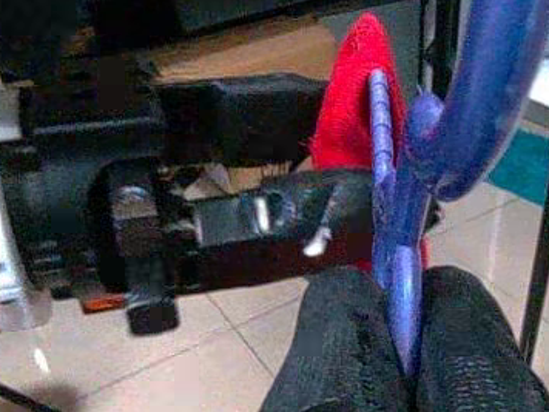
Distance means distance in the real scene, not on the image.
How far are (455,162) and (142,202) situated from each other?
8.6 centimetres

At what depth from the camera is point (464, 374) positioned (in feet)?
0.212

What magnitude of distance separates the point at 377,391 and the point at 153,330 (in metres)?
0.084

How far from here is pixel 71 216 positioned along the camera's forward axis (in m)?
0.133

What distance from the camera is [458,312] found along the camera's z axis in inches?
2.96

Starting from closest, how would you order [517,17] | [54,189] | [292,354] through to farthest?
[517,17], [292,354], [54,189]

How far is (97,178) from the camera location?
0.134 m

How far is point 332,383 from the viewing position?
0.209 feet

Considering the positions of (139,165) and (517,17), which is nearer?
(517,17)

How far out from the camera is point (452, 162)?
0.060m

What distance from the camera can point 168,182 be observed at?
143 millimetres

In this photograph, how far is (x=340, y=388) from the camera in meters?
0.063

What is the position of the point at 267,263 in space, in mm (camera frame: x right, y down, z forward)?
(-1, 13, 141)

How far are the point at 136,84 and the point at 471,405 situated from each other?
0.109m

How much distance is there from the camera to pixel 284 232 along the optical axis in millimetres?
138

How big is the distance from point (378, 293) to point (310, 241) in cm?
5.8

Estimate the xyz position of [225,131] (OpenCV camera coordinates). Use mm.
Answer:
(-12, -19, 162)

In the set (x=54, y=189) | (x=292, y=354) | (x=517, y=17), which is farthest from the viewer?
(x=54, y=189)

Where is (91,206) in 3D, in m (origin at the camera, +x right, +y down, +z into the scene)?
(-0.038, 0.000, 0.136)

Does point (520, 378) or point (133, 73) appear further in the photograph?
point (133, 73)

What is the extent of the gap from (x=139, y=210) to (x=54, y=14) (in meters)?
0.040

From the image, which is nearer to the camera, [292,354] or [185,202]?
[292,354]

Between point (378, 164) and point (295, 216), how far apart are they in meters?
0.026
